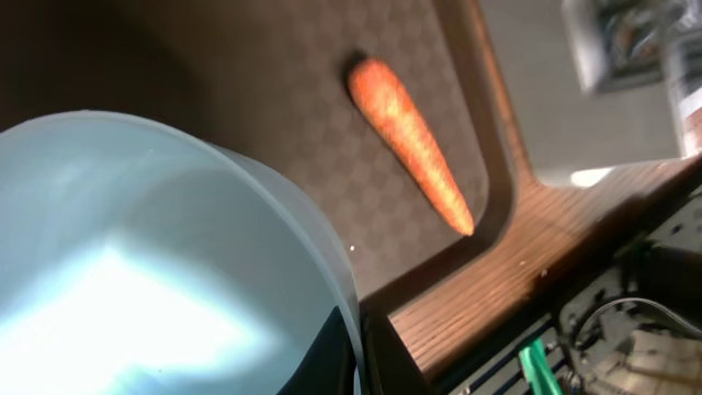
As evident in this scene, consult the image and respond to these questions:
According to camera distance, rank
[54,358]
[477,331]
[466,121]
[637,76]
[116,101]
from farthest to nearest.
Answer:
[477,331]
[466,121]
[637,76]
[116,101]
[54,358]

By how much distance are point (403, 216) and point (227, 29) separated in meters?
0.150

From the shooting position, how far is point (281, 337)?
12.5 centimetres

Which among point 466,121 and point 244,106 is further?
point 466,121

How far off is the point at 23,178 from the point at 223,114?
10.3cm

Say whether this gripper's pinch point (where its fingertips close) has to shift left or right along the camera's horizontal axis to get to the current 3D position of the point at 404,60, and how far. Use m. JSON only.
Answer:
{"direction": "right", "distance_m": 0.033}

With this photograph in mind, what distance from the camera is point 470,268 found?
0.266 metres

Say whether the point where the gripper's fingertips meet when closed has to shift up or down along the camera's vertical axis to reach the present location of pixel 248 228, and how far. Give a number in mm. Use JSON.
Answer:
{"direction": "up", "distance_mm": 23}

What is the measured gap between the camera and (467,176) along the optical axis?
254 millimetres

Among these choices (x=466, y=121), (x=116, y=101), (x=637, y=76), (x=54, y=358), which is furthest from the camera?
(x=466, y=121)

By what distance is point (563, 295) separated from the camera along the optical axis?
28.1 centimetres

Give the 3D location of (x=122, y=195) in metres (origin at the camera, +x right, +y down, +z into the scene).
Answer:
(-0.076, -0.001, 0.116)

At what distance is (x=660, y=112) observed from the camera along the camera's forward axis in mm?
190

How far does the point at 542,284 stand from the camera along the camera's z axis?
11.68 inches

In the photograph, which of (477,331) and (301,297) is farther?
(477,331)

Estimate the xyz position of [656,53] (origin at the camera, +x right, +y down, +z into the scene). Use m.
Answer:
(0.158, -0.076, 0.184)

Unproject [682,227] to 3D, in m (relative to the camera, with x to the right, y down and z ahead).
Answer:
(0.297, 0.027, 0.318)

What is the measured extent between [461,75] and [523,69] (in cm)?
4.5

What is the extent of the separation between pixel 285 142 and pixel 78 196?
0.109 meters

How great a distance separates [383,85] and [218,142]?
0.094 m

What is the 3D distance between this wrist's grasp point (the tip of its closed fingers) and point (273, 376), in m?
0.050

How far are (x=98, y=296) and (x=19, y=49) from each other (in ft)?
0.396

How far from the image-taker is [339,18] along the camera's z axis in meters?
0.209

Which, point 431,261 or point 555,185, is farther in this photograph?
point 555,185

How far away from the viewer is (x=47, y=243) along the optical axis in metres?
0.108

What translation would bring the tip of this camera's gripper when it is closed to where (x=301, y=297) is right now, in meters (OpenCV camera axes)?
(-0.017, 0.000, 0.025)

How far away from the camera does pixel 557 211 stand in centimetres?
29.6
